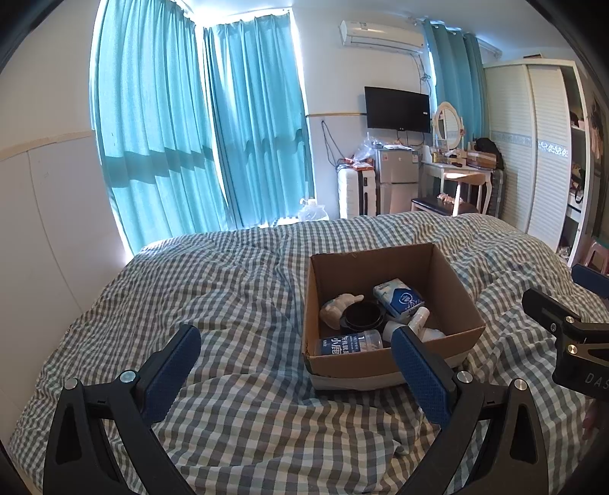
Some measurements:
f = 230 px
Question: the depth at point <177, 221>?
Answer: 132.1 cm.

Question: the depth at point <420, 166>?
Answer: 204.0 cm.

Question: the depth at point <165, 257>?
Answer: 53.8 cm.

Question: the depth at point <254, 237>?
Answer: 70.8 cm.

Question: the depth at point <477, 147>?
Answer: 183.9 cm.

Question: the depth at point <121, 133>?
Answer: 75.1 cm.

